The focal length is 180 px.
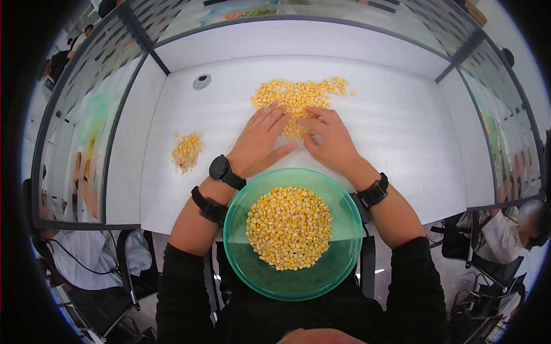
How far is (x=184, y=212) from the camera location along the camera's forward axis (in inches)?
11.32

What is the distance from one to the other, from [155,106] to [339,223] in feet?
1.98

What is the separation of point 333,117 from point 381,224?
0.786ft

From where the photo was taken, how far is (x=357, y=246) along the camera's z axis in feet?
0.88

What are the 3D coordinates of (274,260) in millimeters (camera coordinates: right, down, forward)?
(-31, 183, 323)

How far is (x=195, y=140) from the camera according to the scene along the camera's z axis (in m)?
0.37

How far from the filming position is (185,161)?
360 millimetres

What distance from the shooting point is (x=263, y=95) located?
1.312 feet

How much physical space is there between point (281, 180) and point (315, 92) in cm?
23.9

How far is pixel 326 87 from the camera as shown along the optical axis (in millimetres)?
411

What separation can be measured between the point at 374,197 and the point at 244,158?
0.843 ft

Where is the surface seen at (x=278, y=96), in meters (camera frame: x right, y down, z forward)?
(-0.026, -0.178, 0.399)

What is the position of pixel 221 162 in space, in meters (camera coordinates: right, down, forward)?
(-0.123, -0.013, 0.298)

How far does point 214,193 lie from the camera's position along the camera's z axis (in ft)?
0.98

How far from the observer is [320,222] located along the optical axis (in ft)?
1.10

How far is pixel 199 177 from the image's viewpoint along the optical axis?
1.207 feet
